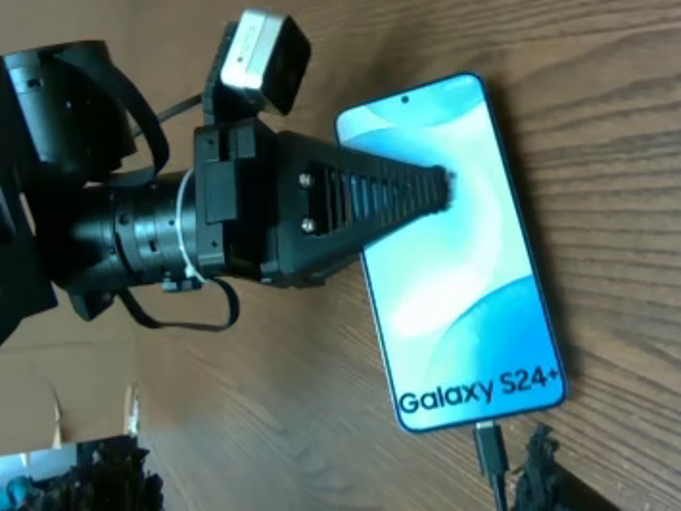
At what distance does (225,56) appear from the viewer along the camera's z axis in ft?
0.99

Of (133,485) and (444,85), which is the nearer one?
(133,485)

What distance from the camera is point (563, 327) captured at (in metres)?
0.28

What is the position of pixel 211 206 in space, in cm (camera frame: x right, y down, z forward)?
(-5.4, -2.1, 26.3)

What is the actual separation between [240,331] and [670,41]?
434 millimetres

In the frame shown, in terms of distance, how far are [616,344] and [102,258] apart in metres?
0.24

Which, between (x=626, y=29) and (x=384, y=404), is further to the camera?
(x=384, y=404)

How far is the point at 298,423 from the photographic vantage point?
0.50 meters

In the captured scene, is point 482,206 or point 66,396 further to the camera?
point 66,396

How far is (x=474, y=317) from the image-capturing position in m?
0.28

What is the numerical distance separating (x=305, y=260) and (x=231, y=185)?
46 millimetres

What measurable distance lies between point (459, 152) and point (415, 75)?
89 mm

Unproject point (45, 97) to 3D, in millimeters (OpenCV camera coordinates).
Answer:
(-135, -72, 283)

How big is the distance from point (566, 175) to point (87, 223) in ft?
0.74

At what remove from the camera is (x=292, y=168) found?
0.28 m

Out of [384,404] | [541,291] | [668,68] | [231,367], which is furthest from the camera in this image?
[231,367]

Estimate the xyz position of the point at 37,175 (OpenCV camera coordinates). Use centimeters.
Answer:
(-14.3, -3.8, 29.2)

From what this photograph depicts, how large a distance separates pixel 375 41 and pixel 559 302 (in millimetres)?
202

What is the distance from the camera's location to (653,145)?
242 millimetres

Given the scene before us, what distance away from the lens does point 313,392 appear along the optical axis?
47.3 centimetres

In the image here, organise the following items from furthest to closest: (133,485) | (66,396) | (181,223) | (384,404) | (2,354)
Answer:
1. (66,396)
2. (2,354)
3. (384,404)
4. (181,223)
5. (133,485)

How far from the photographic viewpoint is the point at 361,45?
40.0cm

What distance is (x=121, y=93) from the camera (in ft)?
1.00
